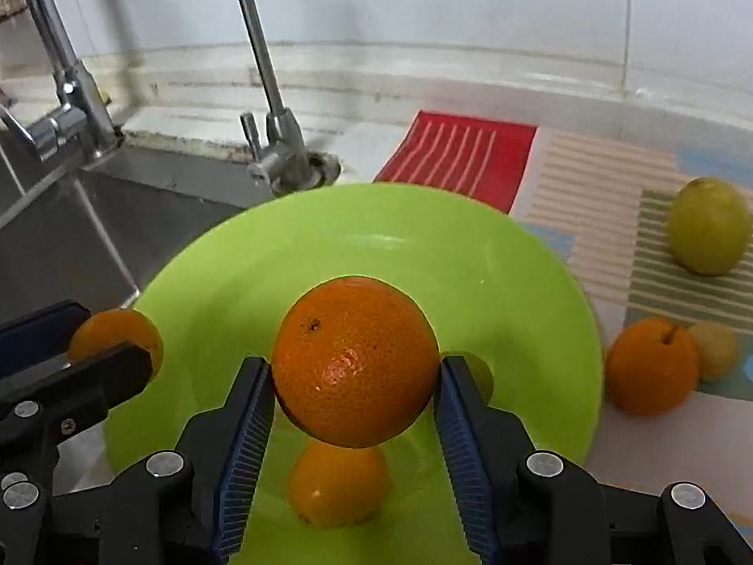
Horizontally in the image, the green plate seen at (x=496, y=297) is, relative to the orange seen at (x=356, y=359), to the right.
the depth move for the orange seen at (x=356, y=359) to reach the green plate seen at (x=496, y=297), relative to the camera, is farther
